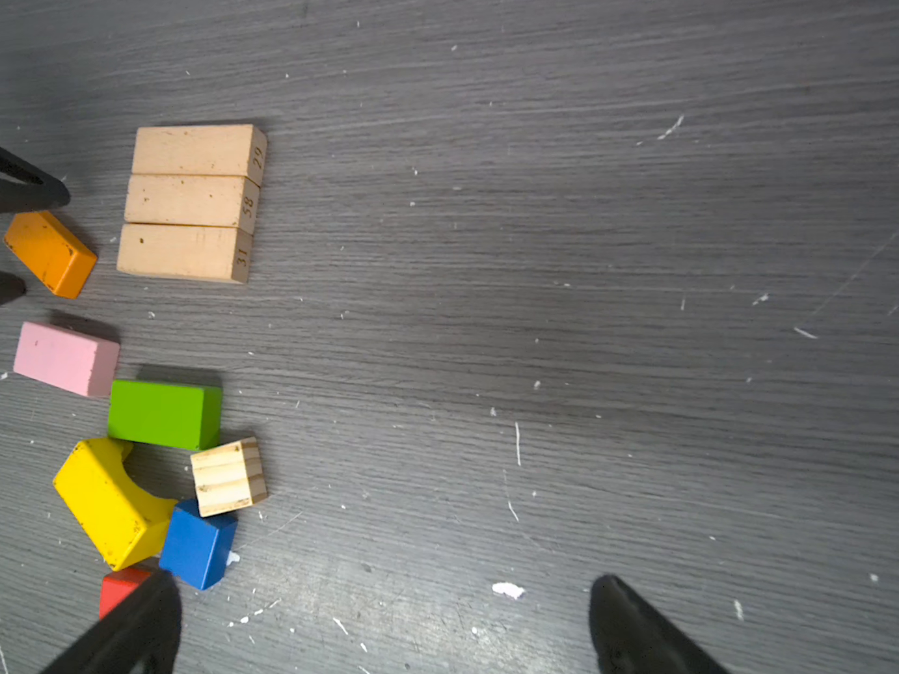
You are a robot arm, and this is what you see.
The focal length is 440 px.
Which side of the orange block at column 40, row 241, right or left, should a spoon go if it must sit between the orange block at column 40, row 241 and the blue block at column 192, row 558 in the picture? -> Right
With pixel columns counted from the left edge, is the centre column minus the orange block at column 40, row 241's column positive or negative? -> Positive
